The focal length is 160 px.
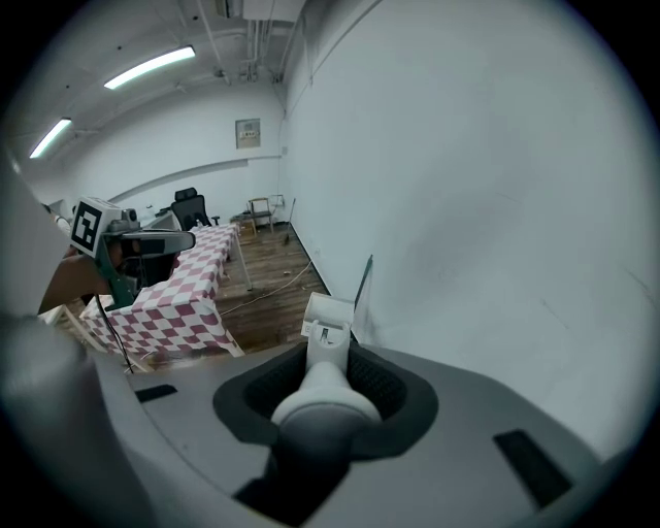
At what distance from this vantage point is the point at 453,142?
286 mm

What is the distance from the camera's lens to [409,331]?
596 mm

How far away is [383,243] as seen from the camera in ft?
2.22

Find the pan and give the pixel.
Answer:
(327,316)

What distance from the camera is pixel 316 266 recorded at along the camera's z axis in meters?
1.86

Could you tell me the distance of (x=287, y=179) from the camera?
103.29 inches

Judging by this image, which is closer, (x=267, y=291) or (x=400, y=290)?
(x=400, y=290)

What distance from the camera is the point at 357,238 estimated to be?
881 millimetres

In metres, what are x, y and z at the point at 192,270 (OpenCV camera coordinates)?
(-0.701, 0.013, 0.646)

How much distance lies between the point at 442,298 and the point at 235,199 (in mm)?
3494

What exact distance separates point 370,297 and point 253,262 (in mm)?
1800

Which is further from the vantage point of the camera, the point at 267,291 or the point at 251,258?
the point at 251,258

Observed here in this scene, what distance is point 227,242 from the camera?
0.94 meters

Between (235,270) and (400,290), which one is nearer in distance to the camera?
(400,290)

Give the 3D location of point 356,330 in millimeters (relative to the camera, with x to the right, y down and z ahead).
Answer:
(200, 467, 1109)

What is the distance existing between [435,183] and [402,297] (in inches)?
17.64

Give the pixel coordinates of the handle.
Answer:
(323,396)

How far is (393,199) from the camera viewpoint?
562 millimetres

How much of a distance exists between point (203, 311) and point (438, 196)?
953 millimetres
